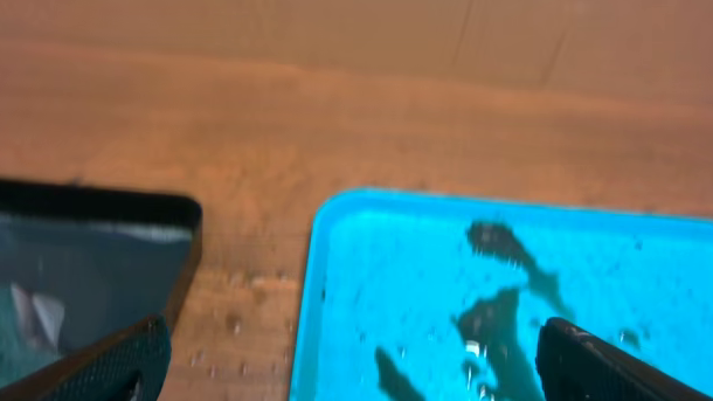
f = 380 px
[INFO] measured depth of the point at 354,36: 52.5 centimeters
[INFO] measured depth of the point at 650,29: 52.4 centimeters
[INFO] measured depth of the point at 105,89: 45.1 centimeters
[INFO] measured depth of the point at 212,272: 28.1 centimeters
